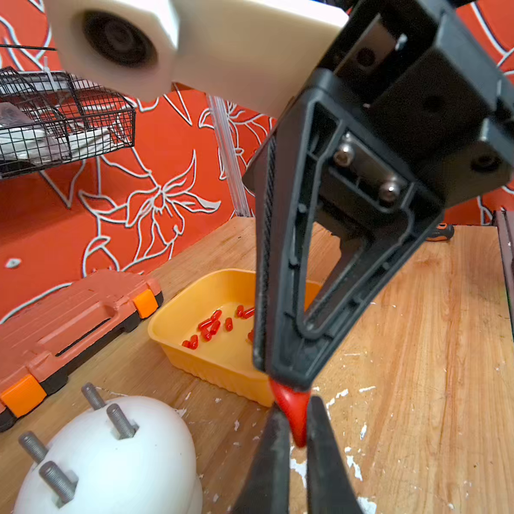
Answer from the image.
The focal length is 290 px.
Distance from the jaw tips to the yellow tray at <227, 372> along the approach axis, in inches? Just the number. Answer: 6.3
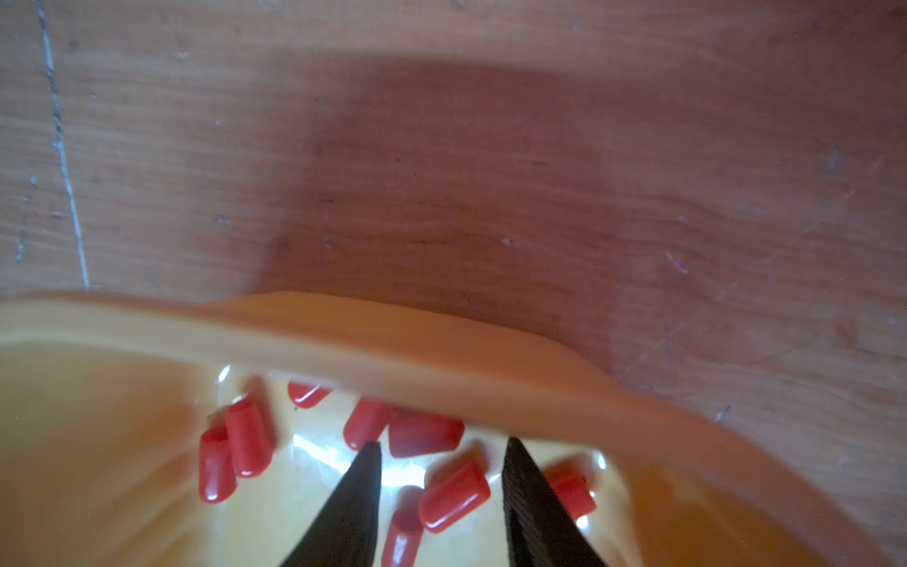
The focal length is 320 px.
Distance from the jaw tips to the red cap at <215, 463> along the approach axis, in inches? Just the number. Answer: 0.3
